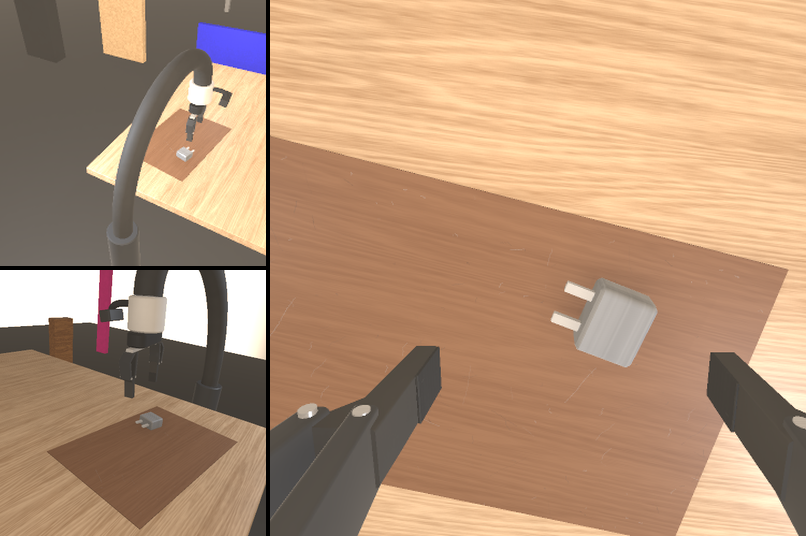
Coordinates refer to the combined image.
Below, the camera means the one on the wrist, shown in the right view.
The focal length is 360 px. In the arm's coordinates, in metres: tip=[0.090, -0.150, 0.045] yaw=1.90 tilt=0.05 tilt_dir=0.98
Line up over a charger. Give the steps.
Charger: at (610, 320)
Going straight down, the gripper lands at: (564, 285)
Error right in the picture ≈ 0.027 m
Error up in the picture ≈ -0.013 m
Picture right, in the arm's axes = (cos(yaw), sin(yaw)) = (cos(1.90), sin(1.90)) = (-0.323, 0.946)
Picture up, in the arm's axes = (-sin(yaw), cos(yaw)) = (-0.946, -0.323)
Move = error right × picture right + error up × picture up = 0.027 × (-0.323, 0.946) + (-0.013) × (-0.946, -0.323) = (0.004, 0.030) m
Goal = tip + move = (0.090, -0.150) + (0.004, 0.030) = (0.094, -0.120) m
Distance to move = √(0.004² + 0.030²) = 0.030 m
Lined up to begin with (within 0.02 m)? 0.030 ≥ 0.02, so no
